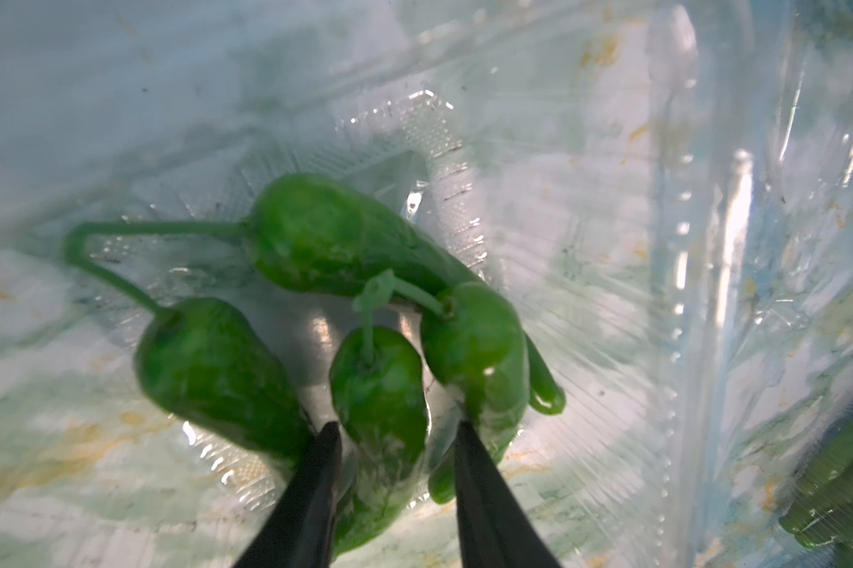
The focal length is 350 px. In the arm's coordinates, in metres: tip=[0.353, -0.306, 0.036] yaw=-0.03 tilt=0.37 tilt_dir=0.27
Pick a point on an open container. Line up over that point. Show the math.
Open container: at (578, 208)
Spot straight below the gripper: (389, 442)
Offset right in the picture ≈ 0.074 m
Offset up in the picture ≈ 0.050 m
Picture right, in the arm's axes = (cos(yaw), sin(yaw)) = (cos(-0.03), sin(-0.03)) = (1.000, -0.030)
Picture up, in the arm's axes = (-sin(yaw), cos(yaw)) = (0.030, 1.000)
Move = offset right × picture right + offset up × picture up = 0.074 × (1.000, -0.030) + 0.050 × (0.030, 1.000) = (0.075, 0.048) m
Goal = tip + move = (0.353, -0.306) + (0.075, 0.048) = (0.428, -0.258) m
Distance to move = √(0.075² + 0.048²) = 0.089 m
Lined up before the move (within 0.02 m)? 0.089 ≥ 0.02, so no
